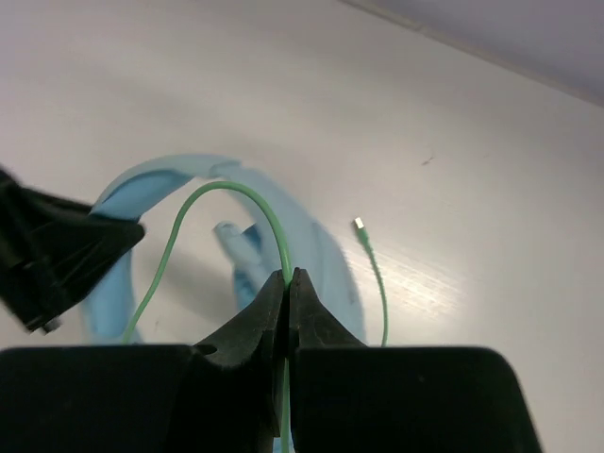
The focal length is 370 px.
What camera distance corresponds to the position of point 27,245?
201 millimetres

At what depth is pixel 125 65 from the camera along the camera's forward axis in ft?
1.616

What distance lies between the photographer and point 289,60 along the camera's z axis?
0.510 m

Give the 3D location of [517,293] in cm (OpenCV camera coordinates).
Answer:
(25.5, 7.7, 44.1)

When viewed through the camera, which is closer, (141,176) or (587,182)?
(141,176)

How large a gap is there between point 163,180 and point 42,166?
317 mm

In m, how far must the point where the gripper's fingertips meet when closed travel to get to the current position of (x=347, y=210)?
0.317

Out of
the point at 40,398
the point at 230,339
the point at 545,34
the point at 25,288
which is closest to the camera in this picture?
the point at 40,398

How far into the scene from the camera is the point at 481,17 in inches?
19.51

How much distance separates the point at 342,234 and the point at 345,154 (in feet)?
0.348

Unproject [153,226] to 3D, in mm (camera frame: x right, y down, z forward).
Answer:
(-178, -4, 439)

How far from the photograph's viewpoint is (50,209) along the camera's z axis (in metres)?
0.212

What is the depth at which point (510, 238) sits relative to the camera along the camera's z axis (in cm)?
45.9

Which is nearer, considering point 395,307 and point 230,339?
point 230,339

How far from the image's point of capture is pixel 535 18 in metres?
0.467

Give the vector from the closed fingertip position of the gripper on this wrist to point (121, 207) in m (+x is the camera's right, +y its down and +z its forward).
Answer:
(-0.119, -0.034, 0.104)

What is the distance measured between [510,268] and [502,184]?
0.360ft

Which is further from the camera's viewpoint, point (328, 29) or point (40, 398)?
point (328, 29)

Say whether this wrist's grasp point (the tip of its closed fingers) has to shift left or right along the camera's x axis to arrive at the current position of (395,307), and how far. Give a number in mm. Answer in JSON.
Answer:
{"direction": "right", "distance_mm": 111}

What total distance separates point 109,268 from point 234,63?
0.351 metres

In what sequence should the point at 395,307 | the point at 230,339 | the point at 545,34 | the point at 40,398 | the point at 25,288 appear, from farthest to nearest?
the point at 545,34, the point at 395,307, the point at 25,288, the point at 230,339, the point at 40,398

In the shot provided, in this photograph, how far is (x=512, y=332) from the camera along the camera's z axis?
0.429 metres

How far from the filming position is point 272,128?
1.579 ft

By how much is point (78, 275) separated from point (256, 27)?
0.428 metres

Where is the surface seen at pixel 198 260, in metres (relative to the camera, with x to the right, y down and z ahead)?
(-0.122, 0.037, 0.433)

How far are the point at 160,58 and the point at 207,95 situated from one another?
0.281 feet

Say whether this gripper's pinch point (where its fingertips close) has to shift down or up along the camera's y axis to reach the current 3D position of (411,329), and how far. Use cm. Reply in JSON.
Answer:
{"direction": "down", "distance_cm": 9.6}
